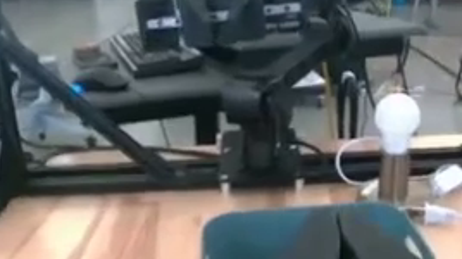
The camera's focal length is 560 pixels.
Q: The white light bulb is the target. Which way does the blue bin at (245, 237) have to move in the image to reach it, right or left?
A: Right.
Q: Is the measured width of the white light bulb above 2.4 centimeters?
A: Yes.
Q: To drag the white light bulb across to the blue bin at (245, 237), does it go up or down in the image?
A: Down.
